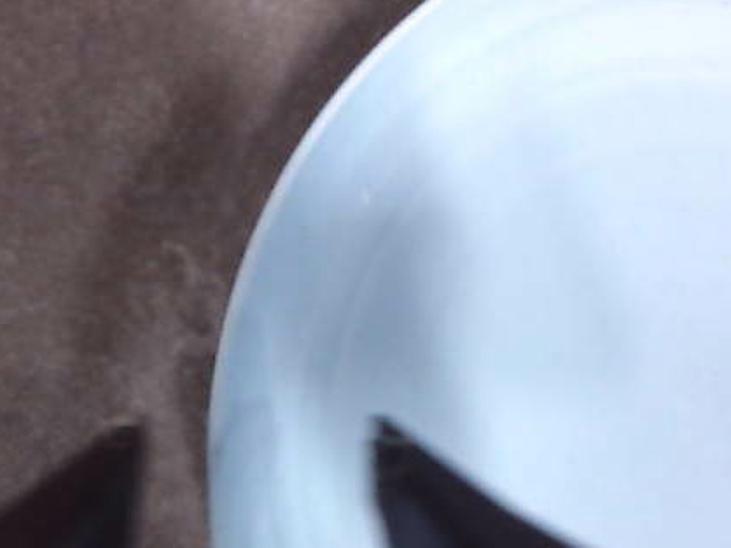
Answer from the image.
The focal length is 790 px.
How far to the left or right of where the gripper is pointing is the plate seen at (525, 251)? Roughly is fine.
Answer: right: 5 centimeters
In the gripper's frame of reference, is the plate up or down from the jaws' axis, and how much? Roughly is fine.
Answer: up: 2 centimeters
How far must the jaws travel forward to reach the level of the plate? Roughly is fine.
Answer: 4 centimeters
